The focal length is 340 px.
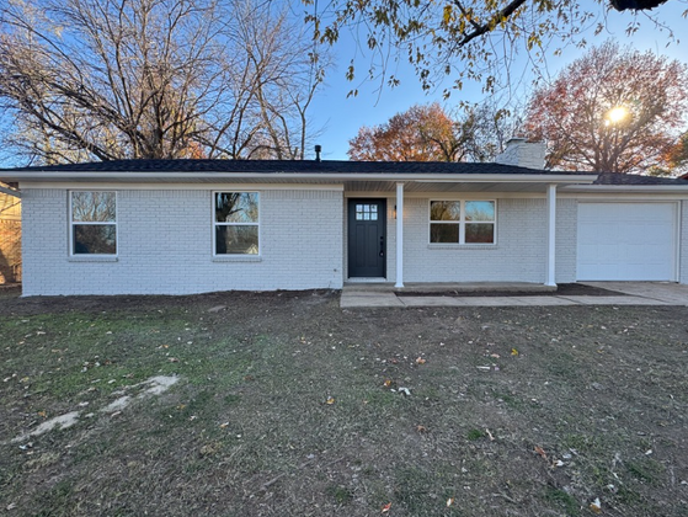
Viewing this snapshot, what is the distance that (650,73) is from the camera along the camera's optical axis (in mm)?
17431

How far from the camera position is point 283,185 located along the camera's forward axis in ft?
25.4

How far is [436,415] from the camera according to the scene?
252cm

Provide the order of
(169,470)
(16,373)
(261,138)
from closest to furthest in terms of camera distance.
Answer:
(169,470) → (16,373) → (261,138)

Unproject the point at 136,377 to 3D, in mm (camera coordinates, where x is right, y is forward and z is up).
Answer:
(-2007, 3360, -1151)

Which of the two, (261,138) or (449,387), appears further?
(261,138)

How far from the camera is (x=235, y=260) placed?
7.90m

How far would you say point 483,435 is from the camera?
2.26 m

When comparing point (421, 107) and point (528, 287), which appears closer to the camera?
point (528, 287)

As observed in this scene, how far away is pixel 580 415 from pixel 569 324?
2.84m

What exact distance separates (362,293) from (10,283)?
11381mm

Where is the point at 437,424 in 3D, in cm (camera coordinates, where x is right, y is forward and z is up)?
(68, 241, -119)

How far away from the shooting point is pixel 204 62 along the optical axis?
13.4m

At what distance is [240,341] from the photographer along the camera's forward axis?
4409 mm

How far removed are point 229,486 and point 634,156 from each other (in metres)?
24.6

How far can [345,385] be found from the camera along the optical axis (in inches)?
120

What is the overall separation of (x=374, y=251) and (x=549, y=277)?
166 inches

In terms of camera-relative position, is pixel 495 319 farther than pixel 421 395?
Yes

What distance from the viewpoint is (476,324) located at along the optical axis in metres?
4.89

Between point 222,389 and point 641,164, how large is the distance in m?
24.3

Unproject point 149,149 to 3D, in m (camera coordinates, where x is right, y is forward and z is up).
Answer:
(-7.91, 14.11, 4.46)

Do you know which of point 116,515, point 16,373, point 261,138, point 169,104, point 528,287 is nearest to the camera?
point 116,515

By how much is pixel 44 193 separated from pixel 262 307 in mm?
5746
